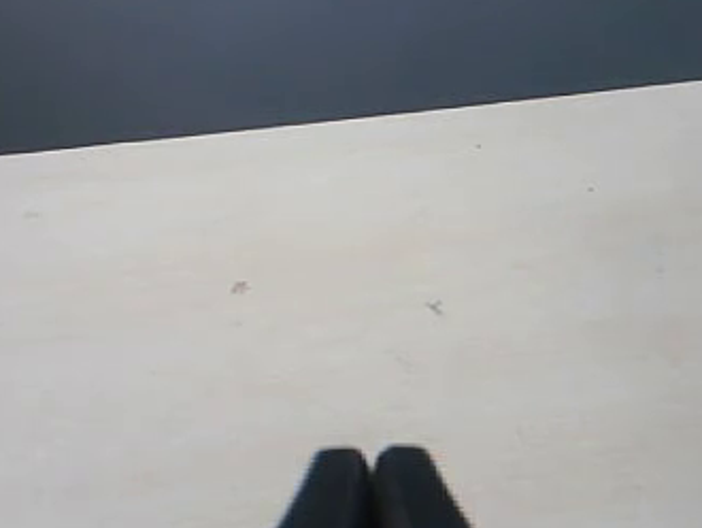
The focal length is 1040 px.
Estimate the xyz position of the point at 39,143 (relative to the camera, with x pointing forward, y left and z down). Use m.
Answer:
(1.047, 0.310, -0.120)

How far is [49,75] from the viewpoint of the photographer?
3.322ft

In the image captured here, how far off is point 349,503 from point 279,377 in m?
0.37

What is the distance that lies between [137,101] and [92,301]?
1.749 ft

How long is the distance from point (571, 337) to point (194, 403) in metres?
0.17

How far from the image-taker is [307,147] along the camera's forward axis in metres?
0.66

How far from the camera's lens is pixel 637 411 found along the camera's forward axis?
0.43m

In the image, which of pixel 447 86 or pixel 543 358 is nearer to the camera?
pixel 543 358

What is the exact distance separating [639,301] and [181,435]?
222 mm

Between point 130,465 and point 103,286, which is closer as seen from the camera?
point 130,465

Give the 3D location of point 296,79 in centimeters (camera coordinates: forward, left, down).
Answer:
(102.6, 5.3, -18.1)

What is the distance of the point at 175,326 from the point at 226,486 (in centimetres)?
11.8

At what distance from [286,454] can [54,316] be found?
16.7 cm

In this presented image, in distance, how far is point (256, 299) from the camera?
1.718ft

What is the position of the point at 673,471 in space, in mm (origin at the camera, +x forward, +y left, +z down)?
(399, -122, 79)

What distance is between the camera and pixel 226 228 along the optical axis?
1.920 feet

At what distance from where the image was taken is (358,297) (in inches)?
20.33

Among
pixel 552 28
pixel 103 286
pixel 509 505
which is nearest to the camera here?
pixel 509 505

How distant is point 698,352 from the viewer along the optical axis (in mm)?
461

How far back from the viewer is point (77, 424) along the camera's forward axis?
450 mm

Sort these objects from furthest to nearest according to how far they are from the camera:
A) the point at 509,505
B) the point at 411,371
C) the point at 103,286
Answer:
the point at 103,286 → the point at 411,371 → the point at 509,505

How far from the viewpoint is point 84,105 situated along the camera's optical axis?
1028mm

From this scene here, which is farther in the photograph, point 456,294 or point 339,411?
point 456,294
